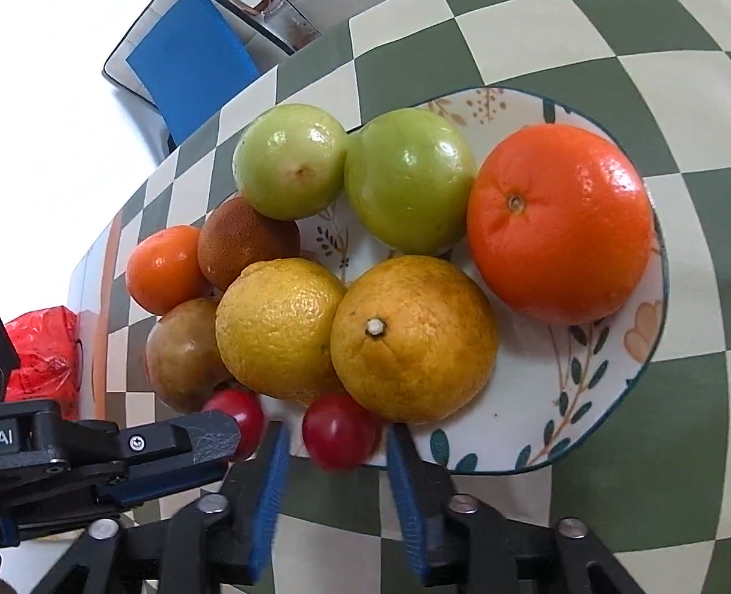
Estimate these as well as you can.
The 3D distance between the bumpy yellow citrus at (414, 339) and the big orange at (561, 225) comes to 5 centimetres.
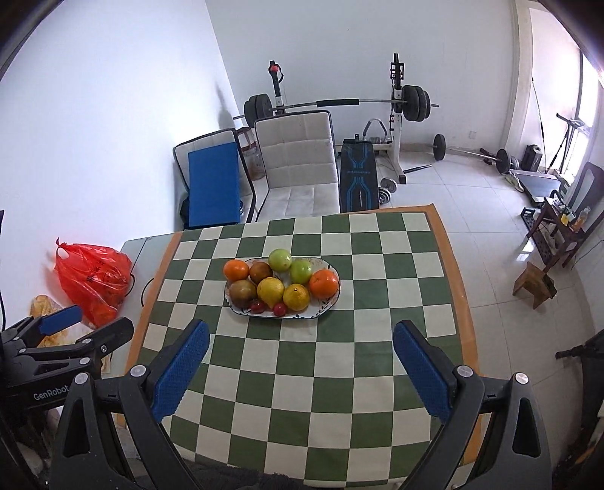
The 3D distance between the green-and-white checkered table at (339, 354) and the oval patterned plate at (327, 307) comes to 10 centimetres.
